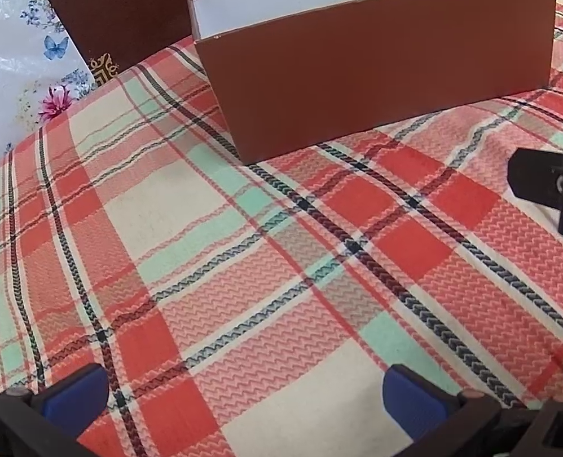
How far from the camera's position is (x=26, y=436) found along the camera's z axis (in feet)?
0.207

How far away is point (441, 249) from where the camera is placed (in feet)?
0.682

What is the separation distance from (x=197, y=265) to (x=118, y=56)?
14.98 inches

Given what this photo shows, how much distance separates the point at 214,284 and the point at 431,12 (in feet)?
0.695

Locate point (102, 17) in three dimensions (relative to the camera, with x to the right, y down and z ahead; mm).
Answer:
(-213, -269, 443)

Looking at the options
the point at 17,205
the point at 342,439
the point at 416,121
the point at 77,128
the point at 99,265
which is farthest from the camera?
the point at 77,128

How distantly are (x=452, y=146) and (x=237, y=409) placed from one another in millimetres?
202

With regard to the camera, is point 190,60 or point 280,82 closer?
point 280,82

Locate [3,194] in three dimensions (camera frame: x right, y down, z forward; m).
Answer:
(-0.281, -0.042, 0.362)

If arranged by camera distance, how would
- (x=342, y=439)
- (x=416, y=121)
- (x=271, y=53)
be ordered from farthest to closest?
(x=416, y=121), (x=271, y=53), (x=342, y=439)

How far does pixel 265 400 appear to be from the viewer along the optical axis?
174mm

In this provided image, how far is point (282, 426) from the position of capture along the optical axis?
164mm

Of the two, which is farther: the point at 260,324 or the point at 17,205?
the point at 17,205

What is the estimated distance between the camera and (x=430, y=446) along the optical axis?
0.069 metres

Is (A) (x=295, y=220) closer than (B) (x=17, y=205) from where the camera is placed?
Yes

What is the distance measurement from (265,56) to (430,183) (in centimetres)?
12.2

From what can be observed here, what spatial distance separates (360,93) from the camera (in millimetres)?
265

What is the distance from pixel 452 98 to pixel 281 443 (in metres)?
0.254

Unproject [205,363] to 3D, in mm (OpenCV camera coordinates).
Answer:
(-36, 65, 193)

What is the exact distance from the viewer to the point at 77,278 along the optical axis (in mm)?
255

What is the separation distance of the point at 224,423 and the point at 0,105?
472 millimetres

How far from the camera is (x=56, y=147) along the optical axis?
0.391 m

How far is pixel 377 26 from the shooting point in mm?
230
